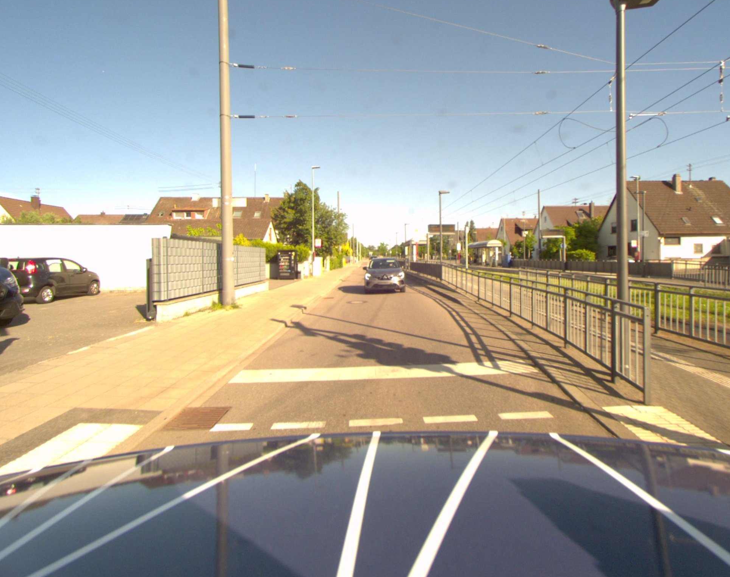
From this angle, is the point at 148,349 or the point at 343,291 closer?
the point at 148,349

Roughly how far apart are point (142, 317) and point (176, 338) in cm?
330

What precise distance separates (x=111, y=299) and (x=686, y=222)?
47.5 metres

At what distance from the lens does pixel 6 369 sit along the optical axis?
5.27m

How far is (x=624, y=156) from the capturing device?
377 cm

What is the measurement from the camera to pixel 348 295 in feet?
52.2

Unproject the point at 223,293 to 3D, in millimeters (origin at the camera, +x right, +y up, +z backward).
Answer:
(-4052, -125, -10120)

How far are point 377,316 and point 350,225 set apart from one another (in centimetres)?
3040

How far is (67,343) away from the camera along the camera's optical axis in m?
6.84

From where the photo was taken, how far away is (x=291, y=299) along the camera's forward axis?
13564mm

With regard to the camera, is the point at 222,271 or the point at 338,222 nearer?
the point at 222,271

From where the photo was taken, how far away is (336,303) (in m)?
13.1

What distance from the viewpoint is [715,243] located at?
110ft

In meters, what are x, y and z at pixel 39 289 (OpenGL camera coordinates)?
(-10.30, 0.00, -11.39)

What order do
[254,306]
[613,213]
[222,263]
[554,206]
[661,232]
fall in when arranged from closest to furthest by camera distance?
[222,263], [254,306], [661,232], [613,213], [554,206]

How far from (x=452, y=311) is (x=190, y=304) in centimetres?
712

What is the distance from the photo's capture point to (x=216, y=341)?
715 cm

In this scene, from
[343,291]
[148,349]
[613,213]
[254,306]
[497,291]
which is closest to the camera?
[148,349]

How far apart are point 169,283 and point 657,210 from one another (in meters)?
44.8

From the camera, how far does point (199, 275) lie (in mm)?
9607

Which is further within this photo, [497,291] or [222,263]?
[222,263]

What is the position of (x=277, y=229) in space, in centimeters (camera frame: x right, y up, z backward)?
(-976, 668, -3840)

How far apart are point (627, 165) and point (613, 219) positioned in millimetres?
45650
